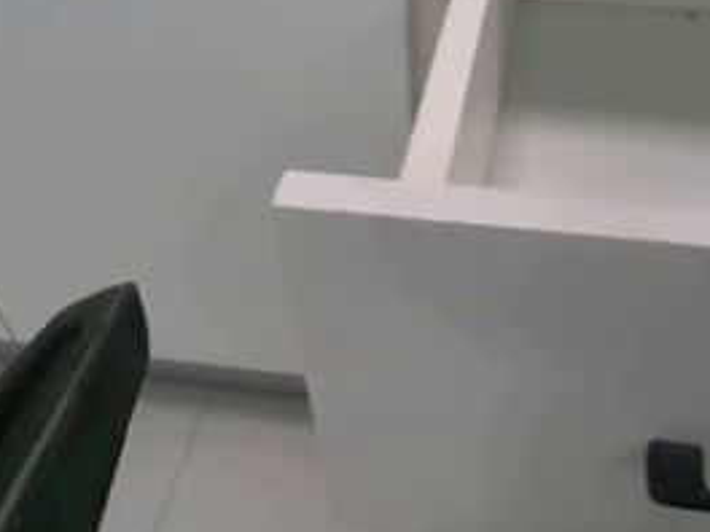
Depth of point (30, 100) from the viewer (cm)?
60.8
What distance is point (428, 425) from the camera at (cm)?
33.0
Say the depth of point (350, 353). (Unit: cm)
30.4
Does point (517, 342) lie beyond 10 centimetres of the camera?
Yep.
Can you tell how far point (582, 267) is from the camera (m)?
0.259
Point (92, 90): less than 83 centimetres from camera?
Yep.
